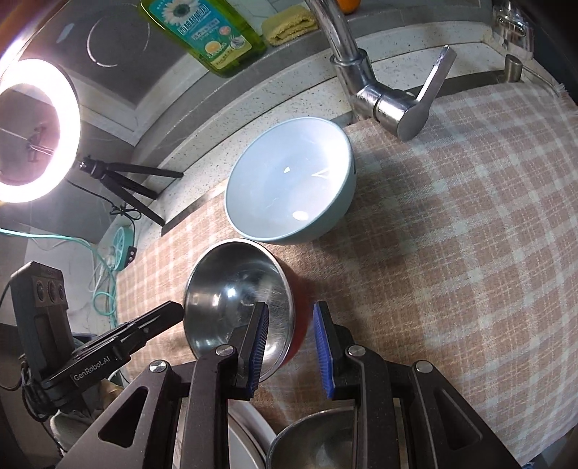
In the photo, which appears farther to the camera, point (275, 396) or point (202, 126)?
point (202, 126)

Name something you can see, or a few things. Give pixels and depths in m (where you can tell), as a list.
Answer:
- pale blue bowl [289, 188]: 0.186 m
- green soap bottle [205, 32]
- plain steel bowl [318, 440]
- chrome faucet [382, 94]: 0.146 m

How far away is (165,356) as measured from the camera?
26.7cm

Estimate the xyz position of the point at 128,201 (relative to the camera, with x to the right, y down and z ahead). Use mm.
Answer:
(-289, -87, 315)

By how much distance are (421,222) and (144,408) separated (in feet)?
0.643

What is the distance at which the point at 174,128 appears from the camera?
305 mm

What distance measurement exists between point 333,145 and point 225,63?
0.774 feet

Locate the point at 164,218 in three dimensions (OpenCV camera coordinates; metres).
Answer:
(-0.252, -0.065, 0.393)

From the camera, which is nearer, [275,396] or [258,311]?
[258,311]

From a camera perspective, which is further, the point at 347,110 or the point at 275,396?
the point at 347,110

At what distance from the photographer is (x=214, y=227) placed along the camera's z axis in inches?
10.24

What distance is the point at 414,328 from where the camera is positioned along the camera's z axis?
142 millimetres

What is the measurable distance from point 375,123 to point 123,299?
1.756 feet

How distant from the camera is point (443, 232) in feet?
0.473

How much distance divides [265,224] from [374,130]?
0.141m

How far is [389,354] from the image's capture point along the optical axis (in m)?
0.147

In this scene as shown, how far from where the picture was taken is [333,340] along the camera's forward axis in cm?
8.6

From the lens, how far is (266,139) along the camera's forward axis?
17.9cm
